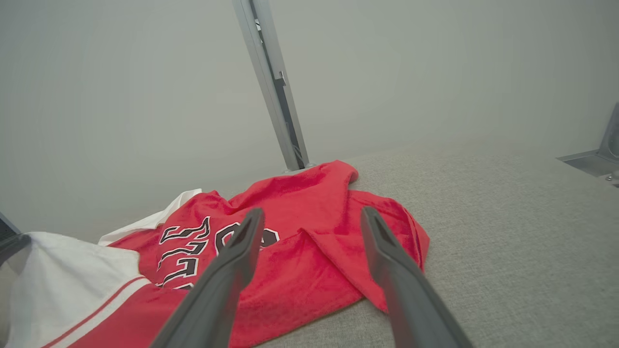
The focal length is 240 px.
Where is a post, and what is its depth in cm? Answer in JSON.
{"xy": [273, 87], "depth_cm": 60.7}
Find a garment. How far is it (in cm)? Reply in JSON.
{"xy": [300, 275], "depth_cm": 18.3}
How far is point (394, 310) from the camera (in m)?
0.067
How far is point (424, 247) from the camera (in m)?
0.190
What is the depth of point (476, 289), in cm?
16.4
